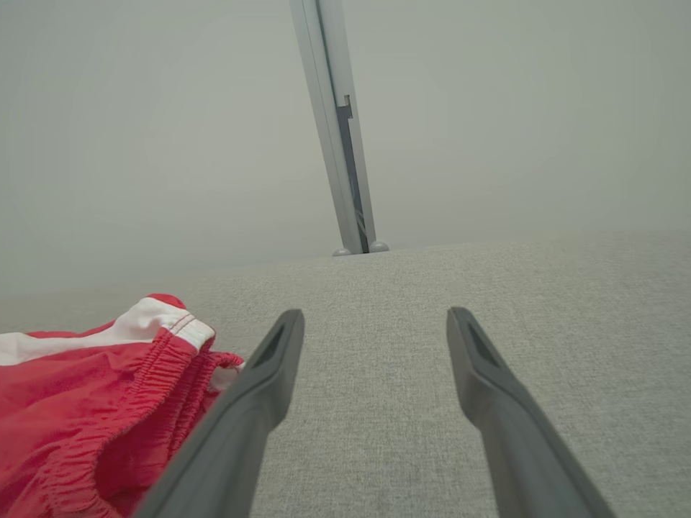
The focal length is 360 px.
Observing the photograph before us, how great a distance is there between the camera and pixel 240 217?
70.3 cm

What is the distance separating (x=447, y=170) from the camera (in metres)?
0.626

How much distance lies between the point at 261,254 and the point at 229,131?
0.232m

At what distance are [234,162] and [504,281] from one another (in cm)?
52.8

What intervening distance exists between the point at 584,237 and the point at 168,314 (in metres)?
0.379

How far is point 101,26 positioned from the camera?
1.899 ft

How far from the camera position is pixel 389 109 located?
595mm

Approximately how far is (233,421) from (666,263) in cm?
36.1

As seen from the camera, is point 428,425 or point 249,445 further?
point 428,425

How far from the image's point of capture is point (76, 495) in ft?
0.429

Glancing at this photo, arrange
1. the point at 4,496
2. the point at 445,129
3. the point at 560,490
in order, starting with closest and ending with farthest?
the point at 560,490, the point at 4,496, the point at 445,129

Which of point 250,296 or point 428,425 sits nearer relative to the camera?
point 428,425

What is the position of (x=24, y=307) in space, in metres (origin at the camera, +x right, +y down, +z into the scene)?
(-0.369, 0.056, 0.419)

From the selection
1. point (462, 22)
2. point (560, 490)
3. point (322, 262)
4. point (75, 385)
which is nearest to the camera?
point (560, 490)

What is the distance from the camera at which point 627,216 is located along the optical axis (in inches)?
24.02

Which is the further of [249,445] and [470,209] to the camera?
[470,209]

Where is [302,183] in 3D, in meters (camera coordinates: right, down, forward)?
(-0.076, -0.136, 0.659)

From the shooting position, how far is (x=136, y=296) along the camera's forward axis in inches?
15.09

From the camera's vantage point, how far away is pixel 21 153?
27.05 inches

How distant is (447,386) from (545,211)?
21.97 inches

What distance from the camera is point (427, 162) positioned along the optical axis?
625 mm

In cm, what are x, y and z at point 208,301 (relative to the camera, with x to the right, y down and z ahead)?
(-12.8, 4.0, 33.8)
